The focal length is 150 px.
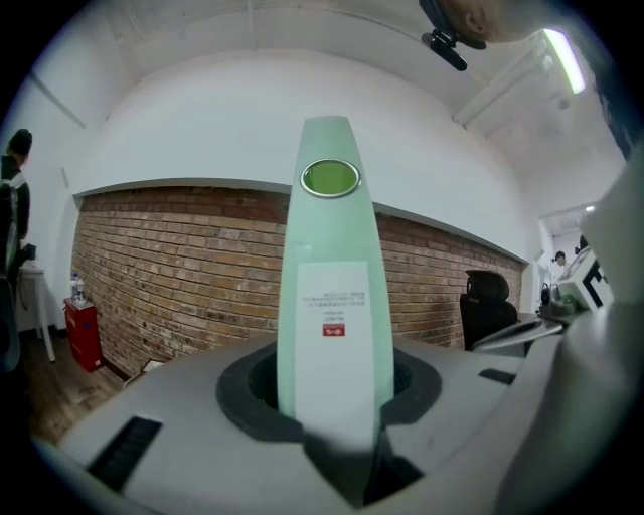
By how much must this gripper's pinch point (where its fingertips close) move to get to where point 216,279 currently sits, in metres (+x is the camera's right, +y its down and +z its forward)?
(-0.535, 0.059, 0.534)

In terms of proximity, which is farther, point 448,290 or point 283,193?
point 448,290

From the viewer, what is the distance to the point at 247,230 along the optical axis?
0.693m

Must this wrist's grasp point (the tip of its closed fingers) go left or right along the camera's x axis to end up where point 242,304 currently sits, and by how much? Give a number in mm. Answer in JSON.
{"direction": "left", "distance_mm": 405}

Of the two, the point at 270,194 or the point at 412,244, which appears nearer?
the point at 270,194

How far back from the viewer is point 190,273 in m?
0.619

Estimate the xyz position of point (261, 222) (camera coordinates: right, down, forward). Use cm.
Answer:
(-31.7, -16.5, 70.9)

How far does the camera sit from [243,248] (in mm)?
682

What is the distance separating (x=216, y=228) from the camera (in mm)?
666

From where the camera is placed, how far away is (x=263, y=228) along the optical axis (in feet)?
2.325

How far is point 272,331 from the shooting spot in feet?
2.190

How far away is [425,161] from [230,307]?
1393mm

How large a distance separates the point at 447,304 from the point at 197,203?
167.3cm

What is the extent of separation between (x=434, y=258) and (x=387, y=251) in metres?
0.372

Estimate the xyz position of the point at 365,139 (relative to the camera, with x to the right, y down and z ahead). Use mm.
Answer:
(224, -648, 706)

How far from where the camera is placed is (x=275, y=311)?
0.680 metres

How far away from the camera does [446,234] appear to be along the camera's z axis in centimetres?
91.8

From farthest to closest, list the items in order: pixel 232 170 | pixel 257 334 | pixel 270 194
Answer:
pixel 270 194 > pixel 257 334 > pixel 232 170

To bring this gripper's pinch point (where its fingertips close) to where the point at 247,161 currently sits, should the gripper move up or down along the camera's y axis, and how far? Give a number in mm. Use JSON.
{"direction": "up", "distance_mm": 488}

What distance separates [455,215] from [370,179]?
2.062 ft

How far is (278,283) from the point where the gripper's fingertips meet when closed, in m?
0.635

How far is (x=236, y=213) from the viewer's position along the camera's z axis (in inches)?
27.17

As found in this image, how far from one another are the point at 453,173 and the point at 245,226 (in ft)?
4.622

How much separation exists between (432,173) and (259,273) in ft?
3.822

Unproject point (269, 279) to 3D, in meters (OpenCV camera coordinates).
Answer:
(-0.266, 0.110, 0.692)

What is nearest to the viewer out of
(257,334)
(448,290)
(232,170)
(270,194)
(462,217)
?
(232,170)

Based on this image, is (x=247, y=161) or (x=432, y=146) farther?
(x=432, y=146)
